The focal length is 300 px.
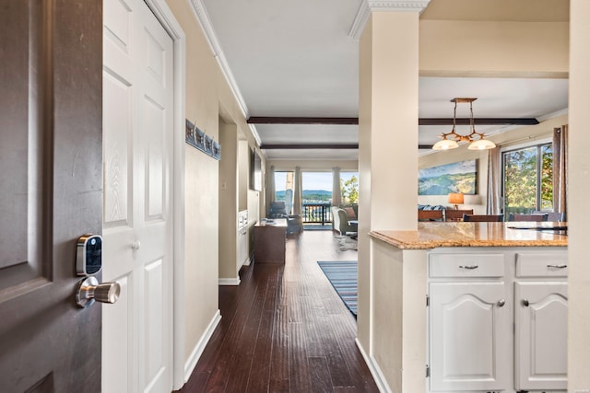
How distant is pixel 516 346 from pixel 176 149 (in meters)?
2.15

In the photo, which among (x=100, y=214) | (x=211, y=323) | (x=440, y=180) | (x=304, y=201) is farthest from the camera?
(x=304, y=201)

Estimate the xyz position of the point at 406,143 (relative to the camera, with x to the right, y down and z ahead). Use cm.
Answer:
(76, -36, 201)

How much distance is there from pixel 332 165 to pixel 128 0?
981cm

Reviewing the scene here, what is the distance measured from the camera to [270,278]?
4.10m

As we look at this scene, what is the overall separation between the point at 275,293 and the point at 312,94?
2576 millimetres

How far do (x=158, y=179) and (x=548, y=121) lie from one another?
6.35 m

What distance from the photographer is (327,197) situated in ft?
38.7

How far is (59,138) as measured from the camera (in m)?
0.55

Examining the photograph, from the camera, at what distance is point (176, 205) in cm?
172

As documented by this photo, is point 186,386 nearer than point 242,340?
Yes

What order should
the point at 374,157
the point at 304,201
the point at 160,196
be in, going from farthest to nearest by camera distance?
the point at 304,201 > the point at 374,157 > the point at 160,196

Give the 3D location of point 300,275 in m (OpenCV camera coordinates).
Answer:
(0.09, 1.14, 4.23)

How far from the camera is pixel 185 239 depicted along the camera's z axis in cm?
183

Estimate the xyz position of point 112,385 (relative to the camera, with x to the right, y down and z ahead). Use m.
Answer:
(-0.70, 0.72, 1.13)

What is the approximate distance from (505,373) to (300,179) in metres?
9.34

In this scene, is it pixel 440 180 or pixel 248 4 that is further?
pixel 440 180

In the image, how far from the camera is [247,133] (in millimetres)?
4992

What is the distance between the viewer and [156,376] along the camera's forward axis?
4.93 ft

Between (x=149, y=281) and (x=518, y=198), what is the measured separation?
6791 millimetres

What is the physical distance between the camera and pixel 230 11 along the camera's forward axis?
7.02 ft

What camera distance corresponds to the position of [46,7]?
1.72ft

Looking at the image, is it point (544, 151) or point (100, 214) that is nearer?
point (100, 214)
